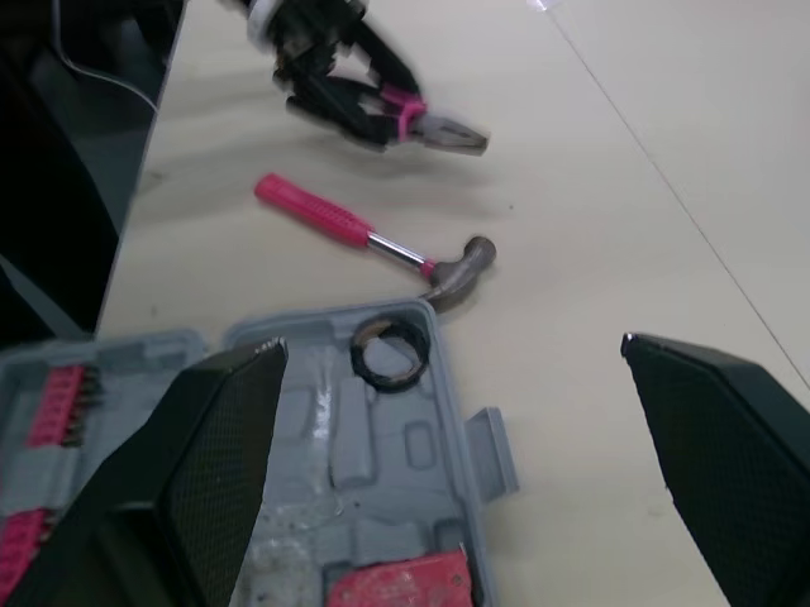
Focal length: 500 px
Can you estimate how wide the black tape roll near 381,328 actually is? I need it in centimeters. 4.5 cm
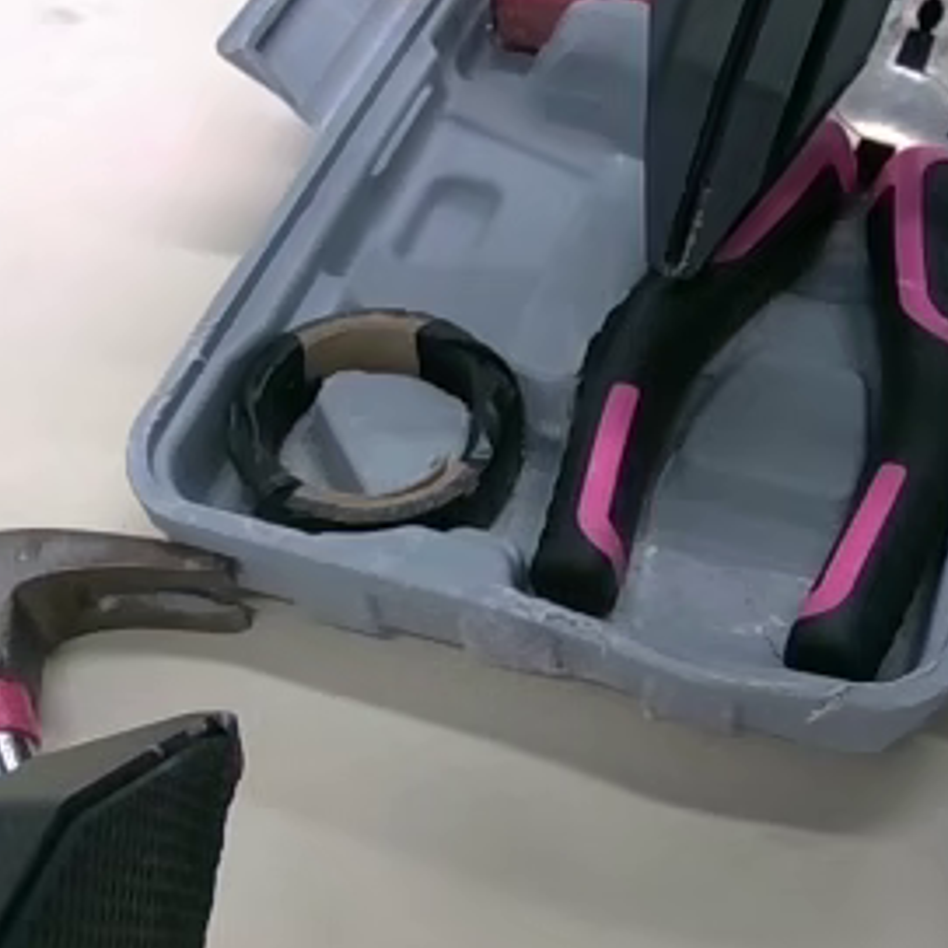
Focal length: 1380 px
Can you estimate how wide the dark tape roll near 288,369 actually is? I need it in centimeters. 4.3 cm
